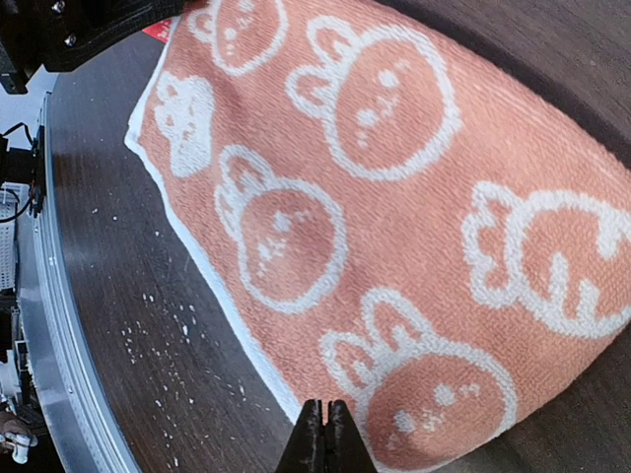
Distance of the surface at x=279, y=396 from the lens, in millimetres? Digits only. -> 116
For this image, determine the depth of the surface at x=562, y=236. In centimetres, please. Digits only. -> 6.9
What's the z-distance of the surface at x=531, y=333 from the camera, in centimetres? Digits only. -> 7.3
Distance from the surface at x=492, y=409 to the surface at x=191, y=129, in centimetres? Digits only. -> 16.3
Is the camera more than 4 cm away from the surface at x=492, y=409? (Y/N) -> Y.
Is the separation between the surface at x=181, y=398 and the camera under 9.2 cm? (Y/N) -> N.
